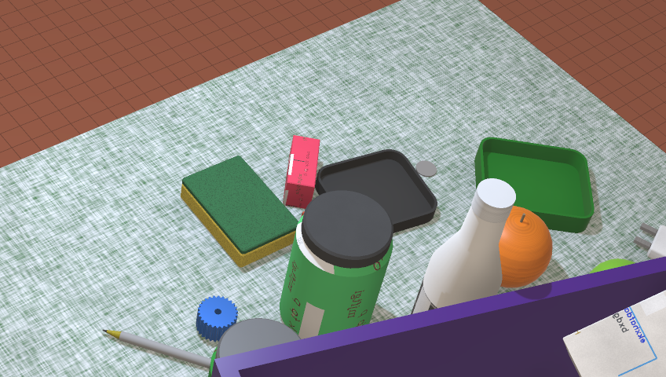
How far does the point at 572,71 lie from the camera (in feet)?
9.319

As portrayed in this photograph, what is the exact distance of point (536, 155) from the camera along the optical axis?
1.283 metres

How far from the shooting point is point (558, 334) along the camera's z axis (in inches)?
38.97

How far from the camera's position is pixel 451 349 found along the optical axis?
94.0cm

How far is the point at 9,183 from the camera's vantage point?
45.13 inches

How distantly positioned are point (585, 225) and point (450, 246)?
30.7 centimetres

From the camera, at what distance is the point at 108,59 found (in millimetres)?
2603

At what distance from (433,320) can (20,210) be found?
1.416 ft

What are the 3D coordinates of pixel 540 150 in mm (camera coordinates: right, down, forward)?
(217, -40, 1278)

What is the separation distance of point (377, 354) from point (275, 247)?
25.9cm

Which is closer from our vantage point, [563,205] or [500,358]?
[500,358]

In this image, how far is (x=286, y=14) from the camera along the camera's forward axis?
2.806 metres

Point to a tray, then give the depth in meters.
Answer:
[540,180], 1.267 meters

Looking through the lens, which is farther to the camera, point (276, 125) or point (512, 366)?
point (276, 125)

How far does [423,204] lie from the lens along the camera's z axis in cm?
121.5

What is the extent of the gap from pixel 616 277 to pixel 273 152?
0.405 meters

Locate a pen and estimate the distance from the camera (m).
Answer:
(160, 348), 1.041 m

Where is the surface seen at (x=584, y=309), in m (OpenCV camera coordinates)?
(0.200, 0.096, 0.974)

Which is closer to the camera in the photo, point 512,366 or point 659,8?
point 512,366
